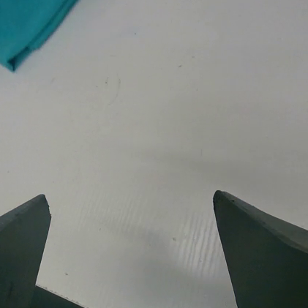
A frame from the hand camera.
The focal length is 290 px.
[INFO] L/R of the teal t-shirt at (2, 15) w.r.t. gripper: left
[INFO] the teal t-shirt at (2, 15) observed depth (inches): 14.8
